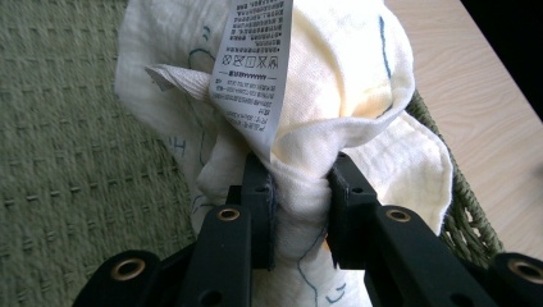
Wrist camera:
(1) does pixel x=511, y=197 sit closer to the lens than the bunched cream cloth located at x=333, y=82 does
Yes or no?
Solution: no
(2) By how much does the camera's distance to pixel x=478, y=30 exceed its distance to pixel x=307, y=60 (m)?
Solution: Pixel x=478, y=30 is 0.449 m farther back.
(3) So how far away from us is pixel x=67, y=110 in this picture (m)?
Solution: About 0.197 m.
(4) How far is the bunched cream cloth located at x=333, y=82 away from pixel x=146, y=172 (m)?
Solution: Estimated: 0.162 m.
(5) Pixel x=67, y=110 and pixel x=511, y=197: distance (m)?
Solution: My estimate is 0.520 m.
